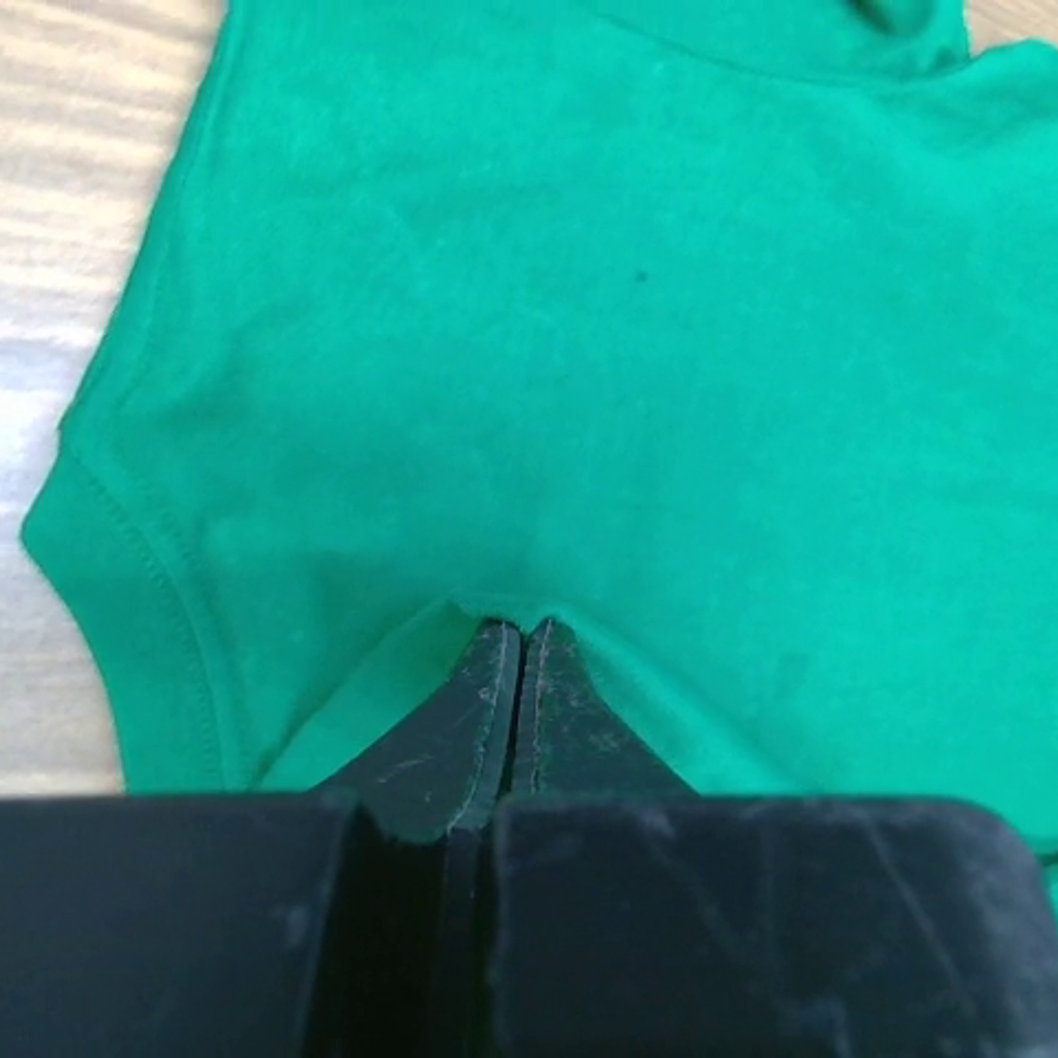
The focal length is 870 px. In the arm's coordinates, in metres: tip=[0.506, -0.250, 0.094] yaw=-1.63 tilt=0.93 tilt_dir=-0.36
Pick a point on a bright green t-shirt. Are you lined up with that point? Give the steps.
Bright green t-shirt: pixel (732, 333)
Spot straight below the gripper: (438, 602)
Error right in the image ≈ 0.082 m
Error up in the image ≈ 0.071 m
Image right, in the arm's axes = (cos(yaw), sin(yaw)) = (cos(-1.63), sin(-1.63)) = (-0.059, -0.998)
Image up, in the arm's axes = (-sin(yaw), cos(yaw)) = (0.998, -0.059)
Move = error right × image right + error up × image up = 0.082 × (-0.059, -0.998) + 0.071 × (0.998, -0.059) = (0.066, -0.086) m
Goal = tip + move = (0.506, -0.250) + (0.066, -0.086) = (0.572, -0.336) m
Distance to move = √(0.066² + (-0.086)²) = 0.108 m
Lined up (within 0.02 m)? 0.108 ≥ 0.02, so no
